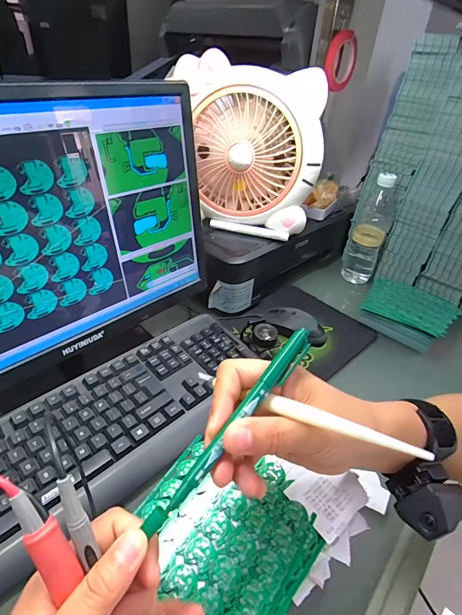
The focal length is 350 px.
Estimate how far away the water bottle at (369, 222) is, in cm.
72.7
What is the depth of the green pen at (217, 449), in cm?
20.9
